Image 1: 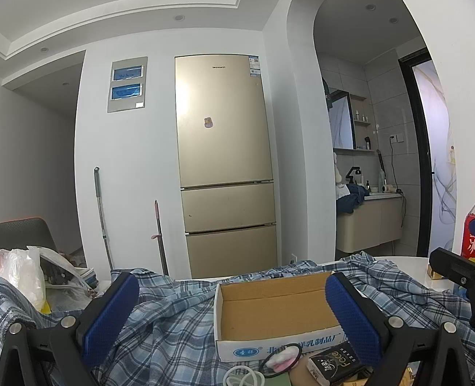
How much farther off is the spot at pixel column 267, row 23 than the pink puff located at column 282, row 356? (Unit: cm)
143
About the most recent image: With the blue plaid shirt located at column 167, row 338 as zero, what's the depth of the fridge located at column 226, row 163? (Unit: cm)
94
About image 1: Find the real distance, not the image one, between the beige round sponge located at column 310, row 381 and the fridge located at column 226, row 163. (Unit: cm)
113
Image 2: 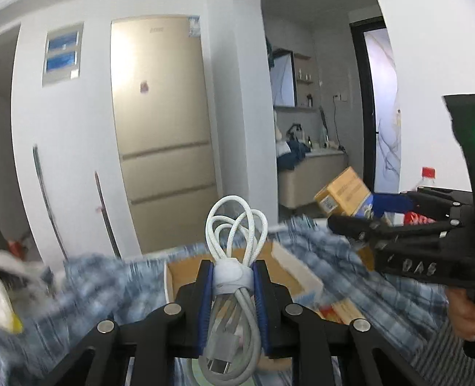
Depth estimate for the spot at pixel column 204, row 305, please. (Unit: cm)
8
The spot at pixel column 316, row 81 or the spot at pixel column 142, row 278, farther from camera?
spot at pixel column 316, row 81
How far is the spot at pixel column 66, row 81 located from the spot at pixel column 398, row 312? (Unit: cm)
206
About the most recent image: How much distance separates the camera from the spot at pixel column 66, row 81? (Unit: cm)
114
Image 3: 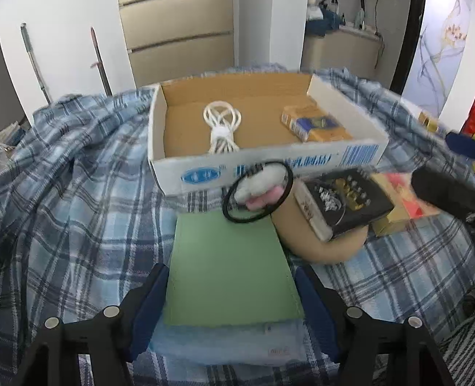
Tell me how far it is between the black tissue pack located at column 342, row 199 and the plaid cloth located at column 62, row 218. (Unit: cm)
25
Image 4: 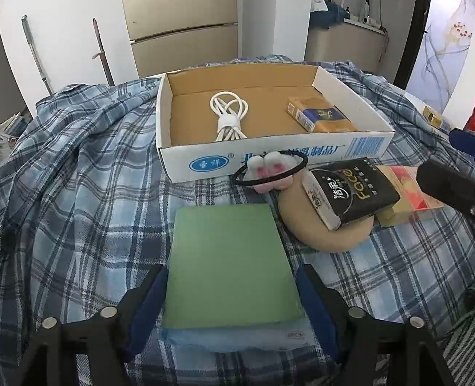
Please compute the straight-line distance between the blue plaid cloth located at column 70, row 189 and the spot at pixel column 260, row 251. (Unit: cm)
20
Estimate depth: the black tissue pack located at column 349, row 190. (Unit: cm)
14
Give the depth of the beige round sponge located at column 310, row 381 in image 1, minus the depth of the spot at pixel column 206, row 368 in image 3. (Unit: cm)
7
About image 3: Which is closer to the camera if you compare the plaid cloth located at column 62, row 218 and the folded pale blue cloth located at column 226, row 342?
folded pale blue cloth
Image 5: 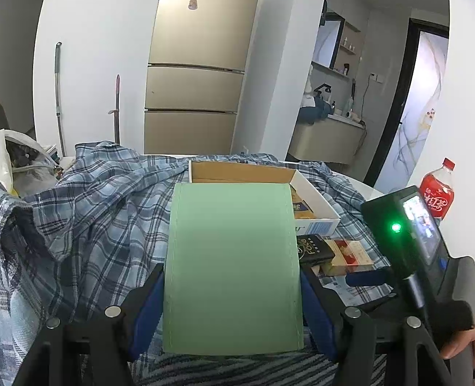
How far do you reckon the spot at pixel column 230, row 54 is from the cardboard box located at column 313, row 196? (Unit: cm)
100
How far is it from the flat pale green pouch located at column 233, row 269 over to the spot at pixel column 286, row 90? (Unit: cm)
149
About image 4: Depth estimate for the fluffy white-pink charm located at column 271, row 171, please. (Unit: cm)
16
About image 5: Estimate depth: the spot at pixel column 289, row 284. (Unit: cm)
11
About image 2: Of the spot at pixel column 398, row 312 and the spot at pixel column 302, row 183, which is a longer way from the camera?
spot at pixel column 302, row 183
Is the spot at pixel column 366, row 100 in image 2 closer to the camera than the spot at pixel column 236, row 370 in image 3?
Nope.
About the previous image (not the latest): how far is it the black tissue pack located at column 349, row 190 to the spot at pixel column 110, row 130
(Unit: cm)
28
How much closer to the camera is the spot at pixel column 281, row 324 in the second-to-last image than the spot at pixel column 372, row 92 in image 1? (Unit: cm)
190
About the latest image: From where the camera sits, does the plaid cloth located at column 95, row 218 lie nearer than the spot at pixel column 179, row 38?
Yep.
